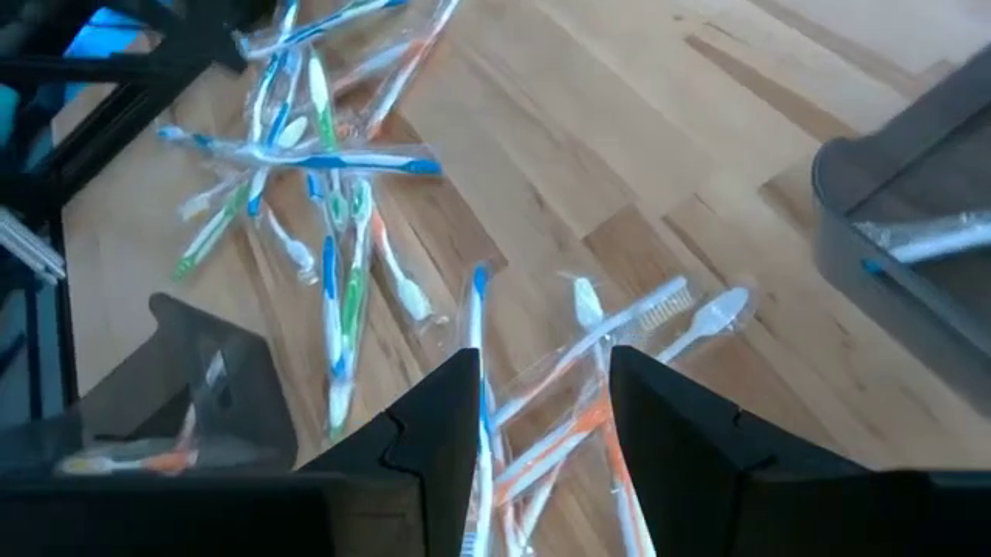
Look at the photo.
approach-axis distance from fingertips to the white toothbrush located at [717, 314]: 128 millimeters.
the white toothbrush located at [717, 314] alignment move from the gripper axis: 94 millimeters right, 48 millimeters down.
